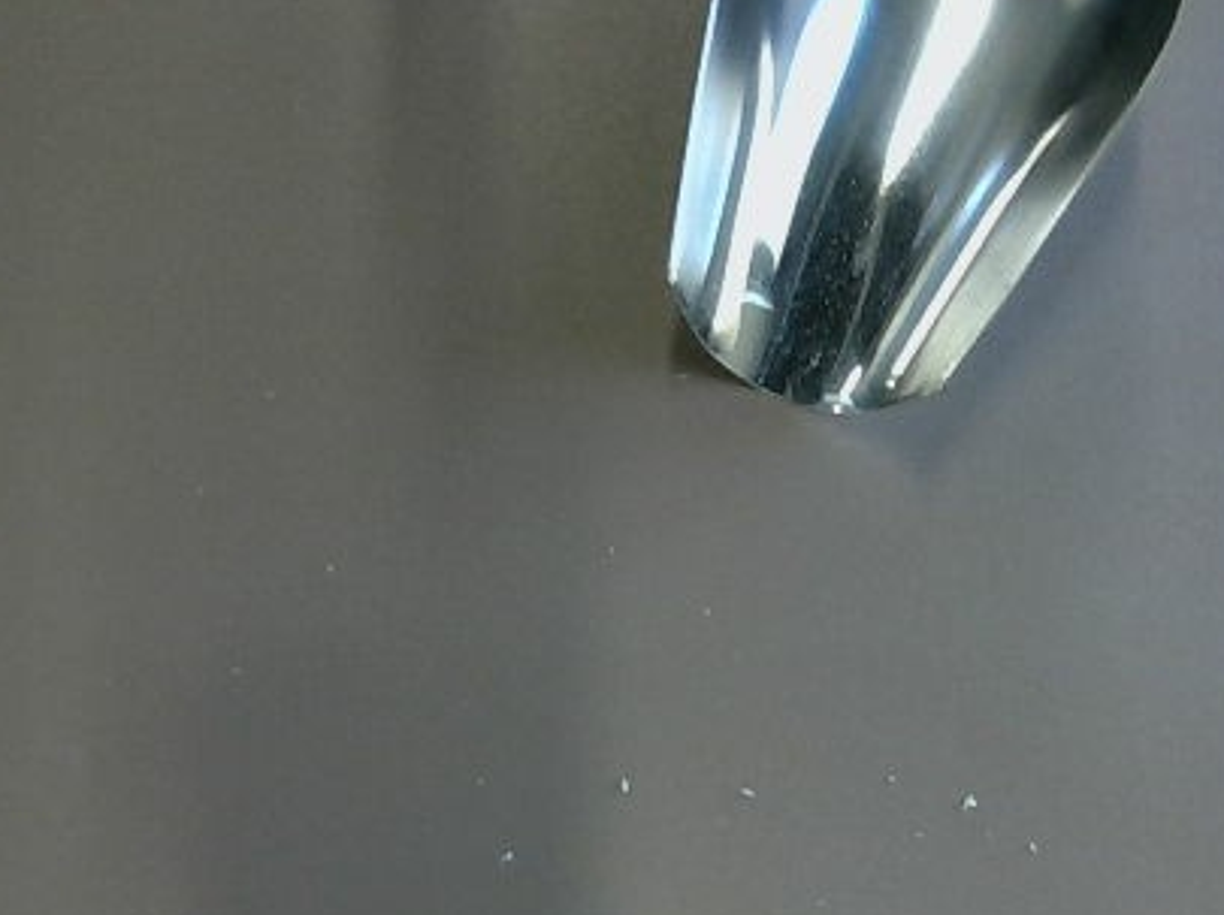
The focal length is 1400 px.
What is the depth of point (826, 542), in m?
0.329
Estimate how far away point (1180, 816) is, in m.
0.325
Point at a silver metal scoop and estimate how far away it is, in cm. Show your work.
Location: (926, 89)
Edge pixels: (703, 47), (1115, 129)
Size in the image = sqrt((1115 - 703)^2 + (129 - 47)^2) = 420 px
Actual size: about 9.3 cm
Depth = focal length * actual size / size in the image = 1400 * 9.3 / 420 = 31.0 cm
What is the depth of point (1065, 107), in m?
0.308
